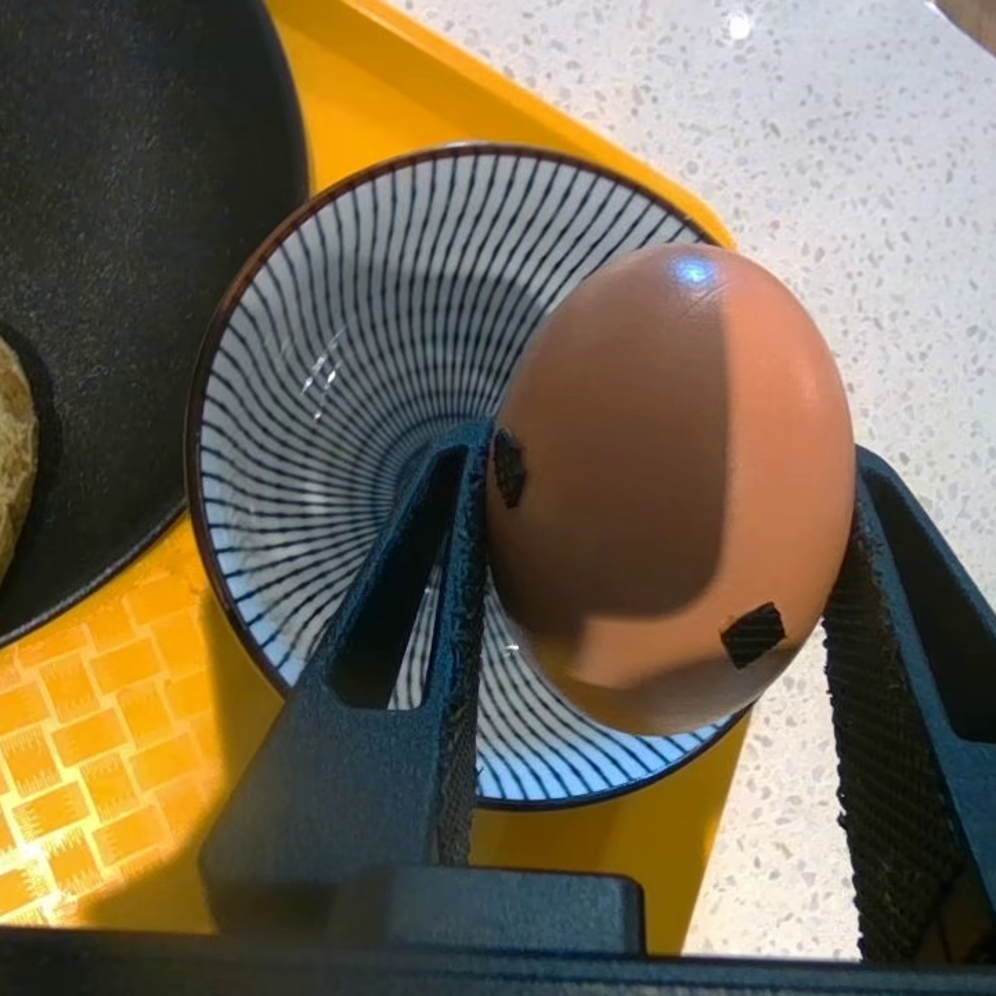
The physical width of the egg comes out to 4.0 centimetres.
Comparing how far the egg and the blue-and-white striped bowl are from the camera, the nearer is the egg.
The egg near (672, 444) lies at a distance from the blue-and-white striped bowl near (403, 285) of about 10.1 centimetres.
